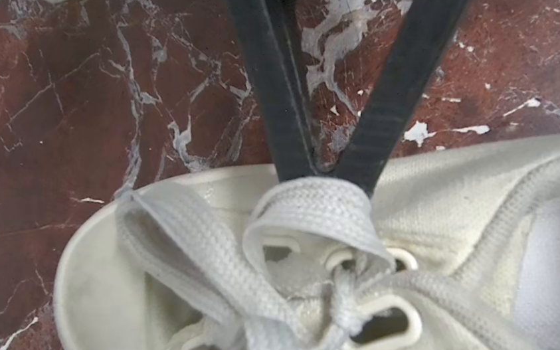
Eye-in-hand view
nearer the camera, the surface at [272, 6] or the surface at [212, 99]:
The surface at [272, 6].
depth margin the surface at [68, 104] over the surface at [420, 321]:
15.3 cm.
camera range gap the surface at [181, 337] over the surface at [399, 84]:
5.3 cm.
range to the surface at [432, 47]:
9.1 cm.
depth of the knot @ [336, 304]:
10.9 cm.
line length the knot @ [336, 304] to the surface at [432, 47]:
5.9 cm.
